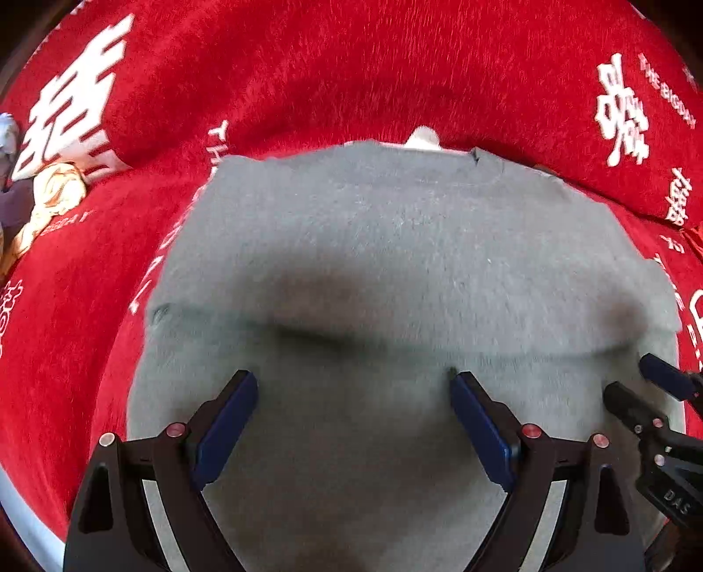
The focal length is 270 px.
What's the straight distance from the point at (447, 110) over to the point at (157, 398) (centimetres)? 35.0 cm
How much distance separates the camera from the point at (157, 398) (centimetres)? 9.7 cm
The point at (190, 221) and the point at (549, 124): distance (centimetres)? 38.7 cm
As seen in the photo, which lies farther from the camera: the point at (283, 194) or the point at (190, 221)? the point at (283, 194)
Depth reading at the point at (447, 110) (centimetres)? 23.3 cm
Range to the point at (131, 324) (centimetres)? 14.7 cm
